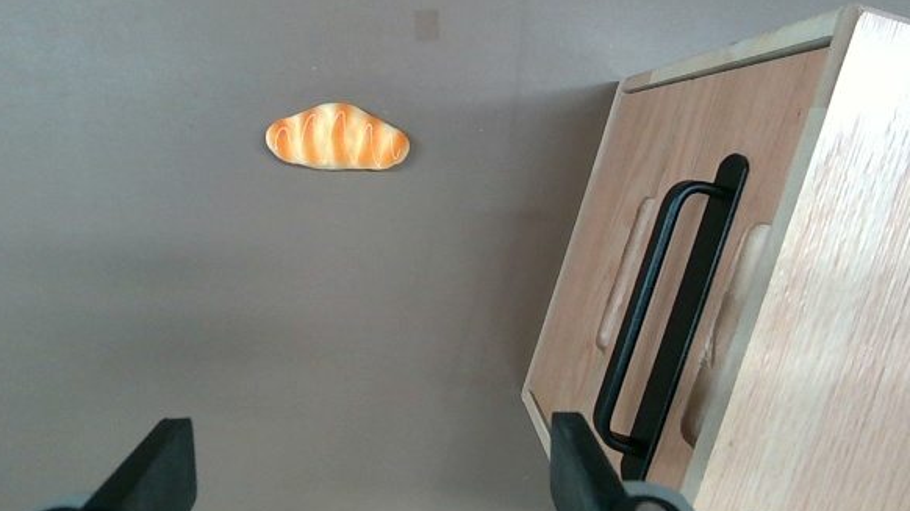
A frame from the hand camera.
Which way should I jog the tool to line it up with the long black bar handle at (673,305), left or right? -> Right.
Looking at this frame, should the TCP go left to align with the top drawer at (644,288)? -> No.
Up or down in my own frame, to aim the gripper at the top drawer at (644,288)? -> Down.
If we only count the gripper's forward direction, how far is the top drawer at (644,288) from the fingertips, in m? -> Roughly 0.185 meters.
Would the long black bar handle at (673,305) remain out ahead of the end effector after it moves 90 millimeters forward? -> Yes.
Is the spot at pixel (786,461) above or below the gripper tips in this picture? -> Below.
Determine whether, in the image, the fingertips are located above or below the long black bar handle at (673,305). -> Below.
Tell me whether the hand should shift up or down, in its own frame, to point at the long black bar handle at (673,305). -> Down.
